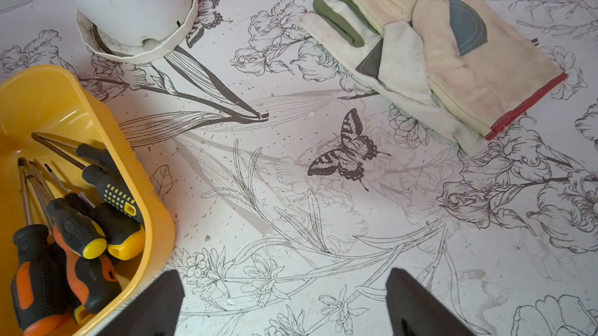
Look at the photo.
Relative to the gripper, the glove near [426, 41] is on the right.
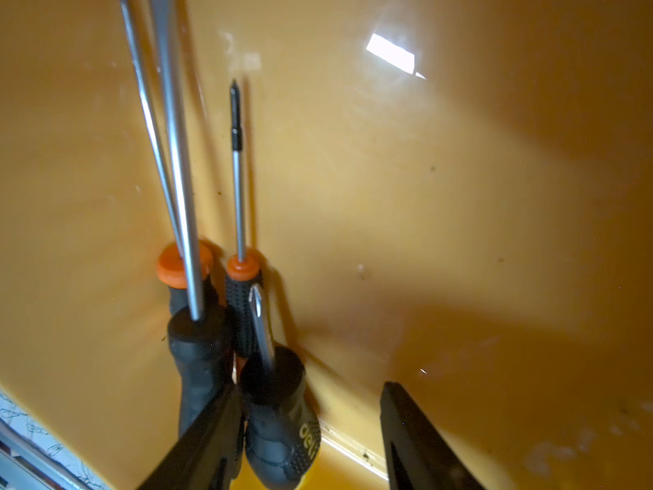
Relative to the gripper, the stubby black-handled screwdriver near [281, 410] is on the left.
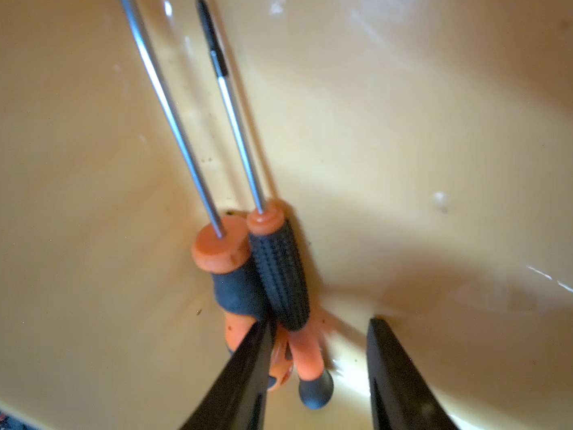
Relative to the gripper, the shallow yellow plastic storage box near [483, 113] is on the right.
